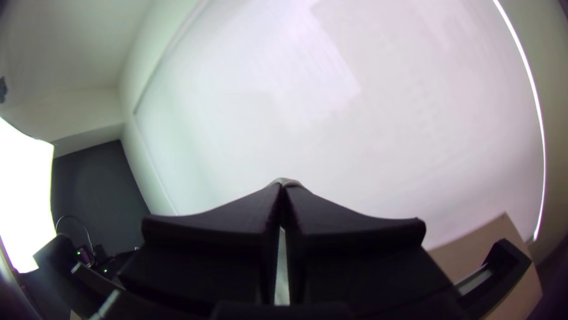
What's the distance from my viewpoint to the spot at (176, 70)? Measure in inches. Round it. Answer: 35 in.
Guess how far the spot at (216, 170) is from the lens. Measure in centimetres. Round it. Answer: 86 cm.
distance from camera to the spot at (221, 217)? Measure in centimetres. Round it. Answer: 5 cm.
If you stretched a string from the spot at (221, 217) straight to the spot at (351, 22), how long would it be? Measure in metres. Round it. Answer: 0.60 m.
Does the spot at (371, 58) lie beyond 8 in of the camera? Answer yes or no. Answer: Yes.
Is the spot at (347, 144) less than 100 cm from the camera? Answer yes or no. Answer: Yes.
